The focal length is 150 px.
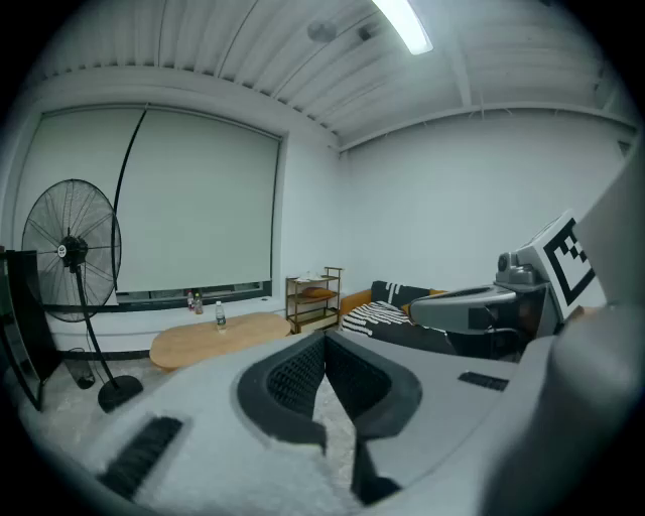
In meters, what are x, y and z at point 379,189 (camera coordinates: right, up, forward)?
(0.801, 0.982, 1.999)

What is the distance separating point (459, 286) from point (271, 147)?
2890mm

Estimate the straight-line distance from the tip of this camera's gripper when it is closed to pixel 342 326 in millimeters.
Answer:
1679

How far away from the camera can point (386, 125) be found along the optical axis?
1.636 meters

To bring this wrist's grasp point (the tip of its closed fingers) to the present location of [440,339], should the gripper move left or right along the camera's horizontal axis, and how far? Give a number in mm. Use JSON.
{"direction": "right", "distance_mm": 1001}

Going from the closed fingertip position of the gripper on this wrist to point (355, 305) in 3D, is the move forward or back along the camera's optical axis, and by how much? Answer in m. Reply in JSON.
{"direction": "forward", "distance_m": 1.627}

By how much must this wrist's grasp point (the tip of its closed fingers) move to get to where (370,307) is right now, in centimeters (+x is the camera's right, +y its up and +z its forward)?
(56.3, -54.7, 165.0)

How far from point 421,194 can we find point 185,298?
3.092 meters

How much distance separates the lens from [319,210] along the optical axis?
2160 millimetres

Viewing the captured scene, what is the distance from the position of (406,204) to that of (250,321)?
2162 millimetres

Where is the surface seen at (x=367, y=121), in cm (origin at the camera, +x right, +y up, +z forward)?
(66.0, 206.2, 178.4)

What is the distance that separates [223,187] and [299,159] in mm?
1063

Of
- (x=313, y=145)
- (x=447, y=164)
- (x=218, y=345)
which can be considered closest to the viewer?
(x=218, y=345)

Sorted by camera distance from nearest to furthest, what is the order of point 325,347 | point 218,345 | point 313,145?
1. point 325,347
2. point 218,345
3. point 313,145

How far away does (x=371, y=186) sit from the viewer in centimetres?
208.4

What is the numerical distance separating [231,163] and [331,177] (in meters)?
1.460

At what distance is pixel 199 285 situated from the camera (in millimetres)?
1358

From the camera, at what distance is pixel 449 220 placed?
4.594 feet

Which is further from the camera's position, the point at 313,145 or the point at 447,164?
the point at 313,145

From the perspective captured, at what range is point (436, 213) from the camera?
4.910 feet

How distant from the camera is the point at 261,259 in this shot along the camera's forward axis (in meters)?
1.855

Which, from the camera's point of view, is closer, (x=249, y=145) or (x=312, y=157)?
(x=249, y=145)

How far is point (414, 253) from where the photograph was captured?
170.4cm

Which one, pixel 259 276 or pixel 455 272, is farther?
pixel 259 276

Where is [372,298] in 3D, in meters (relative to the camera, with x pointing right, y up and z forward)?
(0.666, -0.548, 1.980)

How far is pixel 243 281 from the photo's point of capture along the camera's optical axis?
1.711 m

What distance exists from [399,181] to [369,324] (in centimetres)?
180.8
